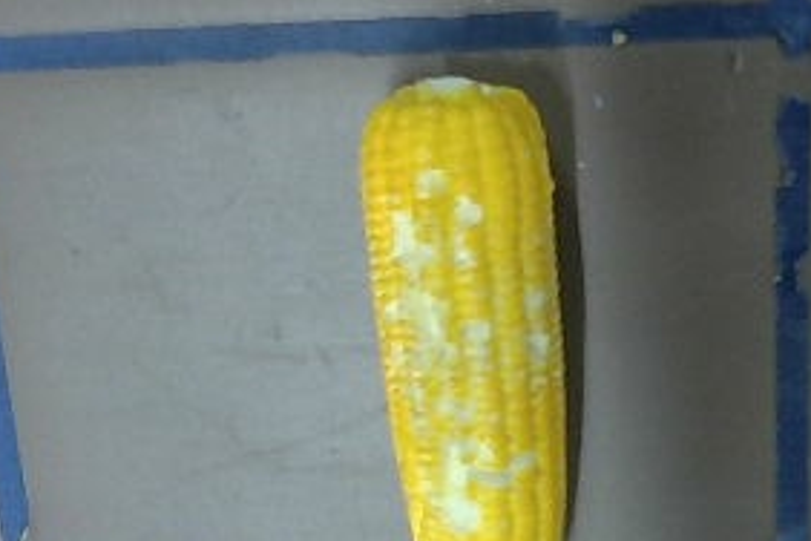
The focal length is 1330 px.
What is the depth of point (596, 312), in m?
0.390
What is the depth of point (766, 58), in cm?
36.6
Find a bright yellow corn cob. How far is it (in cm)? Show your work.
Pixel: (455, 151)
Edge pixels: (388, 398), (563, 386)
Size in pixels = √((563 − 388)² + (398 − 386)²) = 175 px
True size ≈ 4.7 cm
Distance = focal length × true size ÷ size in pixels = 1330 × 4.7 ÷ 175 = 35.7 cm
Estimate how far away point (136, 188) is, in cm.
38.5
